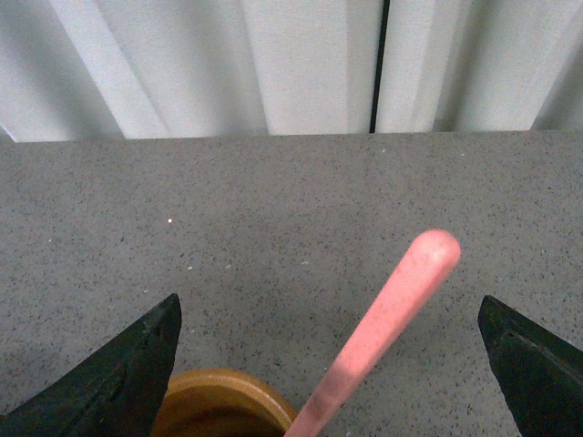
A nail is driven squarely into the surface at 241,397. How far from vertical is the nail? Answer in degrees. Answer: ~80°
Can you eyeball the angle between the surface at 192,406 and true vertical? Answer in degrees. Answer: ~5°
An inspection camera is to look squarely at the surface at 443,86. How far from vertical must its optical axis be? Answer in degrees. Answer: ~89°
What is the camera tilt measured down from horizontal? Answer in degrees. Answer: ~49°
